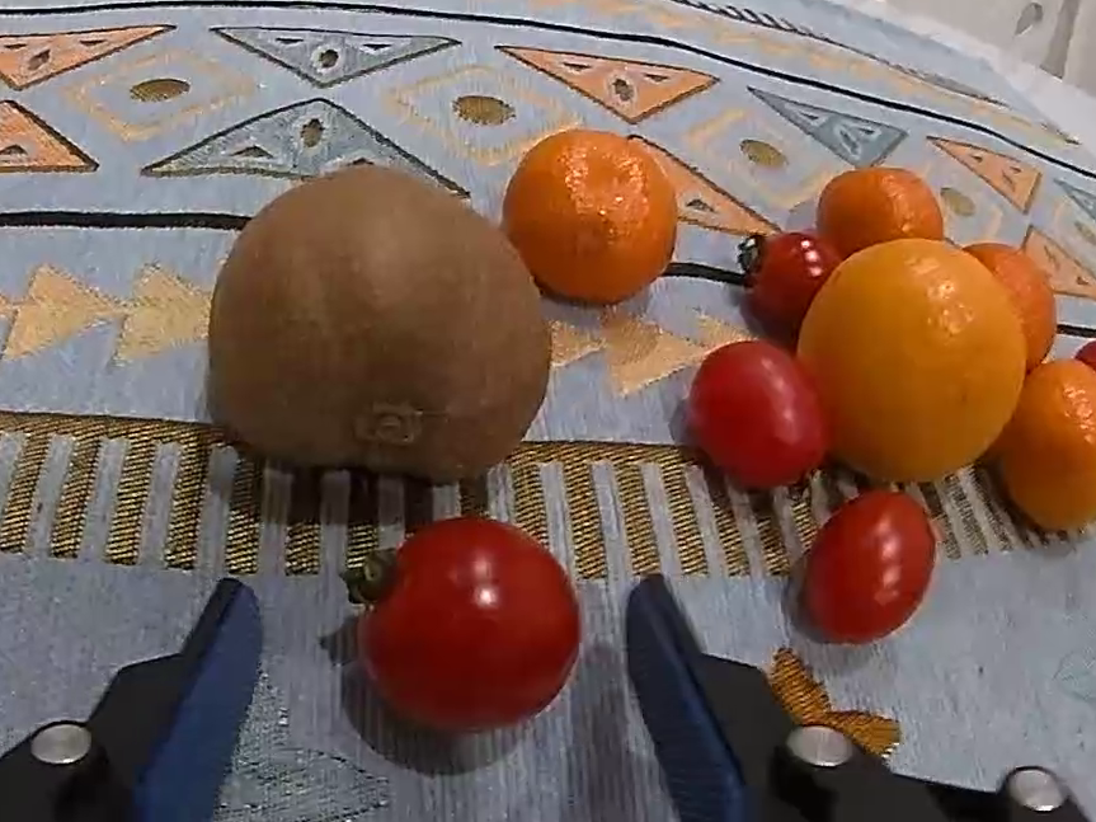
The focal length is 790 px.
Input: To drag the brown fuzzy kiwi toward the middle of the image, which side of it do you hold, right or left?
Options: left | right
Output: right
Input: If your eyes travel down the frame, which of the brown fuzzy kiwi or the red tomato seen at (x=469, y=632) is the final one they meet?
Options: the red tomato | the brown fuzzy kiwi
Output: the red tomato
Input: Could the gripper sweep through the whole left half of the photo and hit the brown fuzzy kiwi?
Options: yes | no
Output: yes
